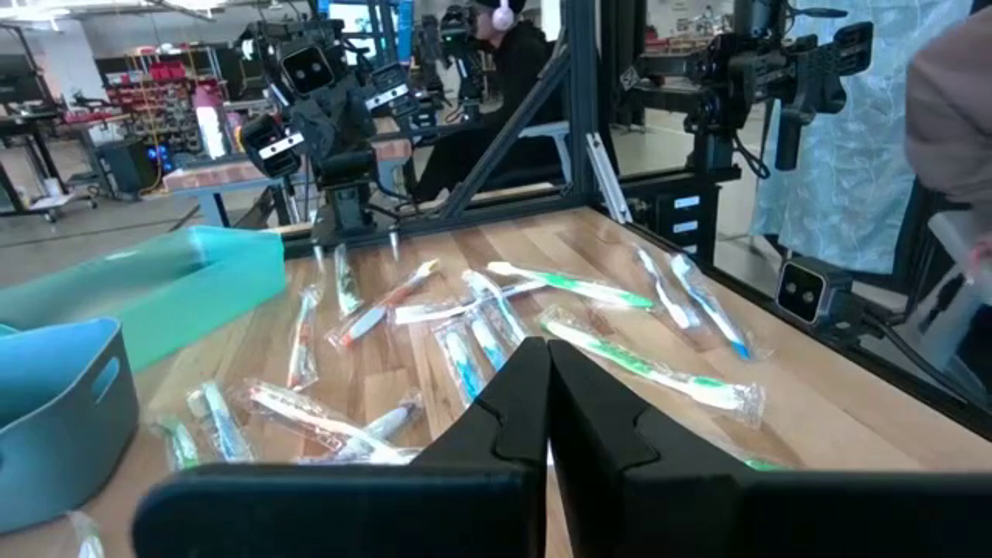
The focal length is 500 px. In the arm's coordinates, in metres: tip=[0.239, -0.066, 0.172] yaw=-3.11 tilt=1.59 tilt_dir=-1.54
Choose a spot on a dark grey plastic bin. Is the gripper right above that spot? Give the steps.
Dark grey plastic bin: at (67, 402)
Spot straight below the gripper: below the image
Error right in the image ≈ -0.285 m
Error up in the image ≈ 0.164 m
Image right, in the arm's axes = (cos(yaw), sin(yaw)) = (cos(-3.11), sin(-3.11)) = (-1.000, -0.032)
Image up, in the arm's axes = (-sin(yaw), cos(yaw)) = (0.032, -1.000)
Move = error right * image right + error up * image up = -0.285 * (-1.000, -0.032) + 0.164 * (0.032, -1.000) = (0.290, -0.155) m
Target = tip + move = (0.239, -0.066) + (0.290, -0.155) = (0.529, -0.221) m
Distance to move = sqrt(0.290^2 + (-0.155)^2) = 0.329 m
Lined up (within 0.02 m)? 0.329 >= 0.02, so no
